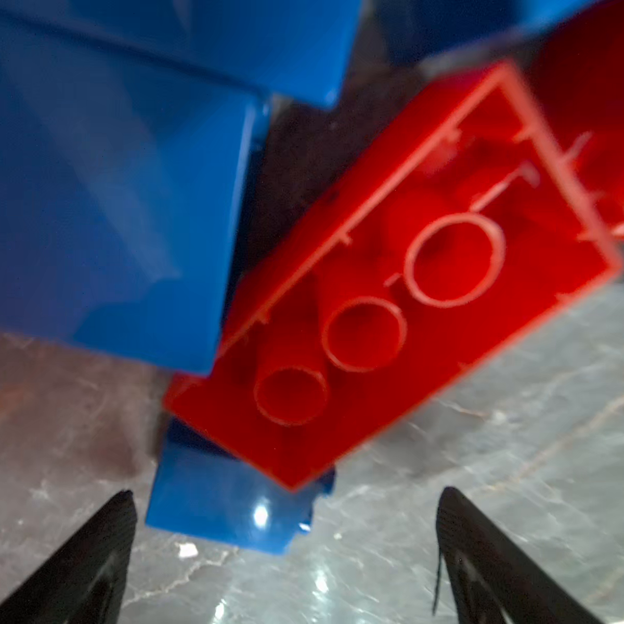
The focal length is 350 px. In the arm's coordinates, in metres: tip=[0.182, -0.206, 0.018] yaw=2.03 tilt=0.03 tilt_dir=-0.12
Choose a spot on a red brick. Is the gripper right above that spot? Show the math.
Red brick: at (412, 282)
Spot straight below the gripper: (286, 506)
Error right in the image ≈ 0.018 m
Error up in the image ≈ 0.069 m
Image right, in the arm's axes = (cos(yaw), sin(yaw)) = (cos(2.03), sin(2.03)) = (-0.443, 0.896)
Image up, in the arm's axes = (-sin(yaw), cos(yaw)) = (-0.896, -0.443)
Move = error right × image right + error up × image up = 0.018 × (-0.443, 0.896) + 0.069 × (-0.896, -0.443) = (-0.070, -0.014) m
Target = tip + move = (0.182, -0.206) + (-0.070, -0.014) = (0.112, -0.220) m
Distance to move = √((-0.070)² + (-0.014)²) = 0.071 m
Lined up (within 0.02 m)? 0.071 ≥ 0.02, so no
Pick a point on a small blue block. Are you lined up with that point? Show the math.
Small blue block: at (222, 507)
Spot straight below the gripper: (286, 506)
Error right in the image ≈ -0.015 m
Error up in the image ≈ 0.010 m
Image right, in the arm's axes = (cos(yaw), sin(yaw)) = (cos(2.03), sin(2.03)) = (-0.443, 0.896)
Image up, in the arm's axes = (-sin(yaw), cos(yaw)) = (-0.896, -0.443)
Move = error right × image right + error up × image up = -0.015 × (-0.443, 0.896) + 0.010 × (-0.896, -0.443) = (-0.002, -0.018) m
Target = tip + move = (0.182, -0.206) + (-0.002, -0.018) = (0.180, -0.224) m
Distance to move = √((-0.002)² + (-0.018)²) = 0.018 m
Lined up (within 0.02 m)? 0.018 < 0.02, so yes
